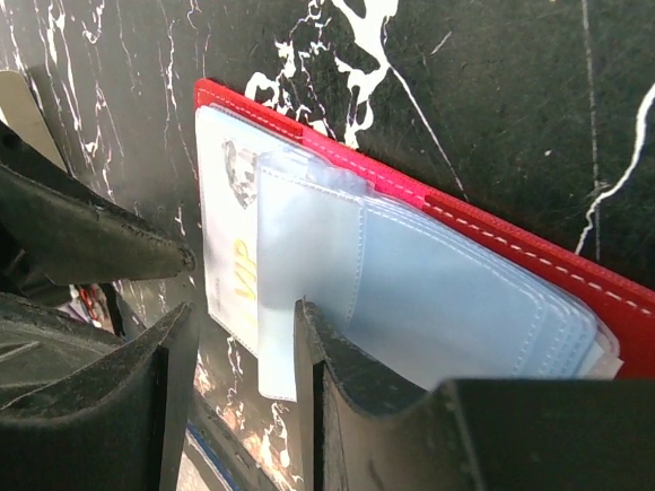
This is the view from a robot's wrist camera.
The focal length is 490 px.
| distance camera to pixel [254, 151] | 14.5 centimeters |
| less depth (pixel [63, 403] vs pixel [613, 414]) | pixel [613, 414] |
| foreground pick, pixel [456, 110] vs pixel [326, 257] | pixel [456, 110] |
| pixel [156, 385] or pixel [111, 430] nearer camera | pixel [111, 430] |
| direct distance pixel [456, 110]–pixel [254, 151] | 6.4 centimeters |
